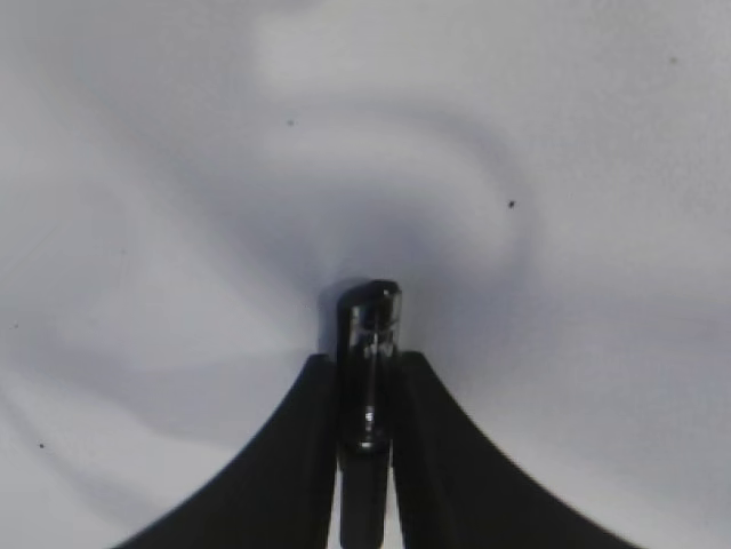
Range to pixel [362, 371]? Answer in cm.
Around 11.1 cm
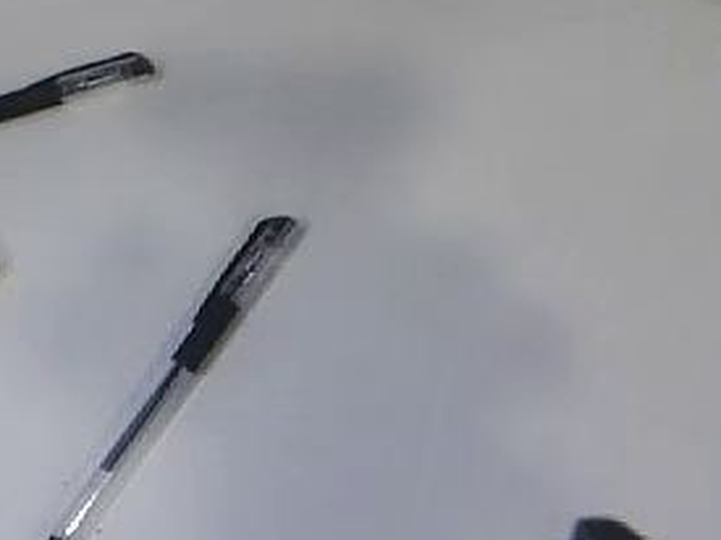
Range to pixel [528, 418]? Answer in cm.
Around 44.9 cm
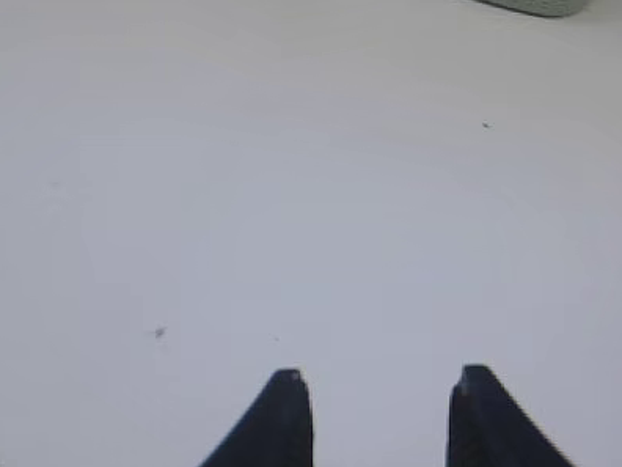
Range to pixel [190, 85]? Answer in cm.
Around 48.9 cm
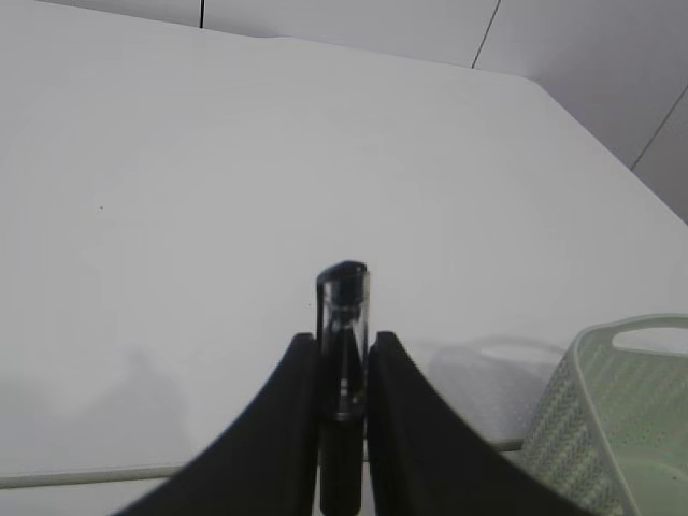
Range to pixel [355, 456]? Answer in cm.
Around 11.4 cm
